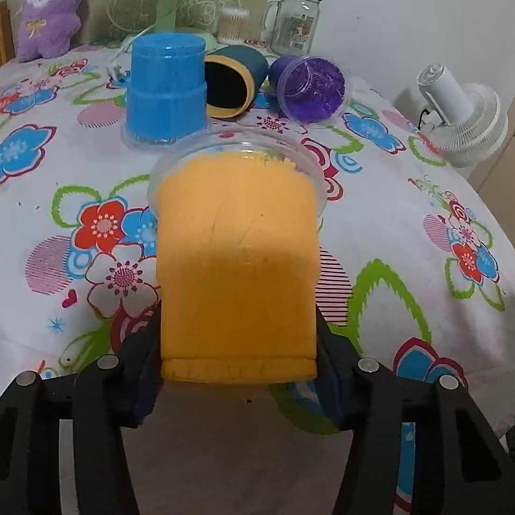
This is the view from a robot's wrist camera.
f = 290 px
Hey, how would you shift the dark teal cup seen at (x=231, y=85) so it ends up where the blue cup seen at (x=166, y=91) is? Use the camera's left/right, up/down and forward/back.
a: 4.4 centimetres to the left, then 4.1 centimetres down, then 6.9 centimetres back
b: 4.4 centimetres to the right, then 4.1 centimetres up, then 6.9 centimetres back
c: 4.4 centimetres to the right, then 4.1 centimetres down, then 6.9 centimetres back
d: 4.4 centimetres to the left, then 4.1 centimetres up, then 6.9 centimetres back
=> a: 4.4 centimetres to the left, then 4.1 centimetres down, then 6.9 centimetres back
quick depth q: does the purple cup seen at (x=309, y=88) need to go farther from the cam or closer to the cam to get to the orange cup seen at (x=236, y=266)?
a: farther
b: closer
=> b: closer
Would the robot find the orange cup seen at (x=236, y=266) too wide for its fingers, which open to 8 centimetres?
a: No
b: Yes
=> a: No
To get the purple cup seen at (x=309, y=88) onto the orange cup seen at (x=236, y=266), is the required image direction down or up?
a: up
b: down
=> b: down
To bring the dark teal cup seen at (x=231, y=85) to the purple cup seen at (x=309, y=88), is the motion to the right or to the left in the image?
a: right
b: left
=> a: right
